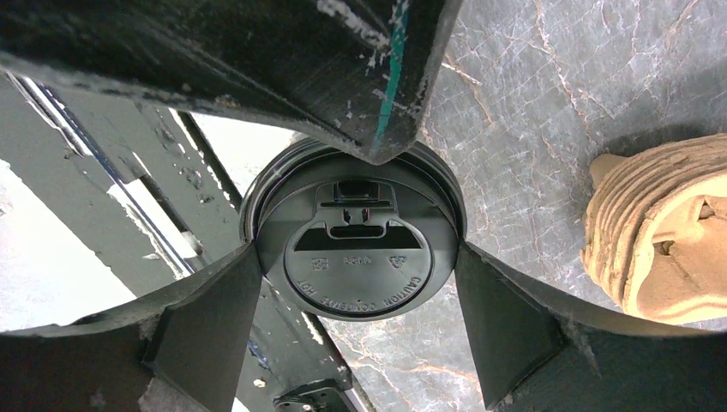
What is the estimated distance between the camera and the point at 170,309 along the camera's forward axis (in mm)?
80

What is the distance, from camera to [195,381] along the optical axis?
89 millimetres

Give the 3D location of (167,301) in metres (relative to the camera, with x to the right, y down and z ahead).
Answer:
(-0.045, 0.022, 0.086)

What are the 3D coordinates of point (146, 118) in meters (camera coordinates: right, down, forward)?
(-0.132, -0.054, 0.225)

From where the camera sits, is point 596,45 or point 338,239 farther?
point 596,45

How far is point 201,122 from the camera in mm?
228

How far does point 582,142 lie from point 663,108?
5.3 cm

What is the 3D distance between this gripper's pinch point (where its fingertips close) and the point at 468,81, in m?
0.136

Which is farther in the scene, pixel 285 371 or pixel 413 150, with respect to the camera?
pixel 285 371

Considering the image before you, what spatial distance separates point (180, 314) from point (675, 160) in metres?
0.241

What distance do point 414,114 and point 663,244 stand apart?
0.866 feet

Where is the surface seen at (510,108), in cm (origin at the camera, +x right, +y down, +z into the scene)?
(9.5, -6.3, 23.5)

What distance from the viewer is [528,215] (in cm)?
27.9

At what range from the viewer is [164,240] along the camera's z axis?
0.268m

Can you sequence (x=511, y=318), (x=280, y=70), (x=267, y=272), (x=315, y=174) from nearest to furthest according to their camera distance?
(x=280, y=70), (x=511, y=318), (x=315, y=174), (x=267, y=272)

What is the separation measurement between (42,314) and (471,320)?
34.7cm

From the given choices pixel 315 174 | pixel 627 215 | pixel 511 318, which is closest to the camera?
pixel 511 318

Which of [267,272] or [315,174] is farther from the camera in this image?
[267,272]

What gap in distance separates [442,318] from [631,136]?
8.06 inches

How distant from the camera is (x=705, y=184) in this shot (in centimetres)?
17.7

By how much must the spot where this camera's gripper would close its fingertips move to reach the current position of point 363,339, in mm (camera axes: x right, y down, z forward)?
(4, 106, 194)

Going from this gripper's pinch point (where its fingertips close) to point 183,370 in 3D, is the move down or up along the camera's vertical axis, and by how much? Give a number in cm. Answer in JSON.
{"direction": "down", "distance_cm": 2.0}

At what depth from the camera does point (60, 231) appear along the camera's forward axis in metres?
0.258

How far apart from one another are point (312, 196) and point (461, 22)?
147 mm

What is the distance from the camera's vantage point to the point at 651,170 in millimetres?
197

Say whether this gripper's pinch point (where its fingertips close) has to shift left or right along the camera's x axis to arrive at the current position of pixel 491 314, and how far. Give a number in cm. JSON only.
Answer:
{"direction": "right", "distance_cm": 3.9}

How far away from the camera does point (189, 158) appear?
0.240 m
